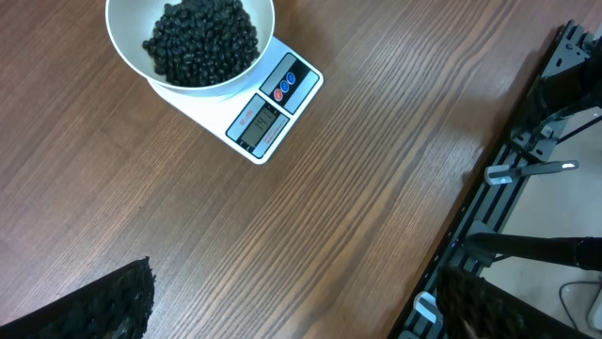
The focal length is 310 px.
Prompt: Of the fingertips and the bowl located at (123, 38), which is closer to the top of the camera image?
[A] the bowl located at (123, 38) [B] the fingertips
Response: [A]

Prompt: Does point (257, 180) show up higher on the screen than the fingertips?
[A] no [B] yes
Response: [B]

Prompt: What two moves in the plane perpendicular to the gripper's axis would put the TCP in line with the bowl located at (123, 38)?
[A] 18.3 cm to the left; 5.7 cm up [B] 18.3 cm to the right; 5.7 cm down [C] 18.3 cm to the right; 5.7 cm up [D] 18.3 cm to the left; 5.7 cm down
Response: [A]

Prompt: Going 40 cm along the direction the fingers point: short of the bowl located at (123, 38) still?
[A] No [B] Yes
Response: [A]

